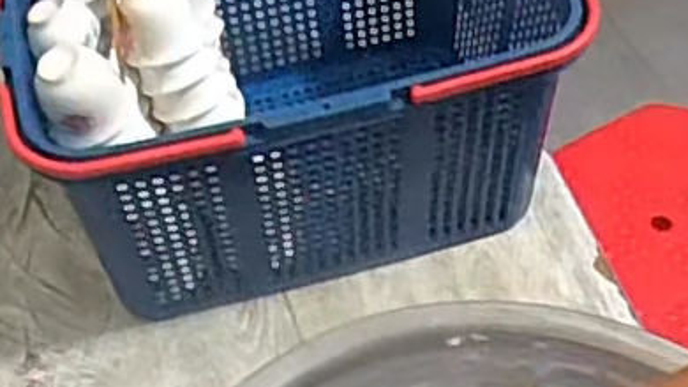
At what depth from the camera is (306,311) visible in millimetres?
681

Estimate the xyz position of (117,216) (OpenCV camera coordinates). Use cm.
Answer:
(-13.4, 1.3, 59.4)

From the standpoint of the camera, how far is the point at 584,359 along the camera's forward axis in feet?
1.77

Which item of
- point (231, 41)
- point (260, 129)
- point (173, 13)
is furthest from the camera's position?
point (231, 41)

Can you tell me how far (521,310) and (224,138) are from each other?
182 millimetres

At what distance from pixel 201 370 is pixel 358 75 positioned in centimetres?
28.9

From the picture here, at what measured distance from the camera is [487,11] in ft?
2.53

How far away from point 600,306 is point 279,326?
212 millimetres

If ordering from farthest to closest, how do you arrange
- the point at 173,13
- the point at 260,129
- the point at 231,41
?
the point at 231,41 → the point at 173,13 → the point at 260,129

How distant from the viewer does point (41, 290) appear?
707 mm

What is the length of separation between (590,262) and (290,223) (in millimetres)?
208

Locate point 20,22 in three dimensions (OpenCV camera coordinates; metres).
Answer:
(-0.201, -0.106, 0.622)

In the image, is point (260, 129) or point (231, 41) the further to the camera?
point (231, 41)

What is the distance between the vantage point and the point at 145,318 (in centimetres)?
68.0

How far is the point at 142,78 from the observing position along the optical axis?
2.189ft

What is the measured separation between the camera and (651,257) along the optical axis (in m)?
1.04

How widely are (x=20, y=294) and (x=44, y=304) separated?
21 mm

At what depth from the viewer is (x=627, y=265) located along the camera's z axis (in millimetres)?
1033

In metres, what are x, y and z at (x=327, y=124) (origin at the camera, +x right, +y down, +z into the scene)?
(-0.010, -0.038, 0.561)

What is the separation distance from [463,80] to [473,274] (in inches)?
7.25

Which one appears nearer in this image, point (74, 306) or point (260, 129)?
point (260, 129)

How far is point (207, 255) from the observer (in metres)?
0.65

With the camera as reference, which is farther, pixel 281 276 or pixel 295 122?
pixel 281 276
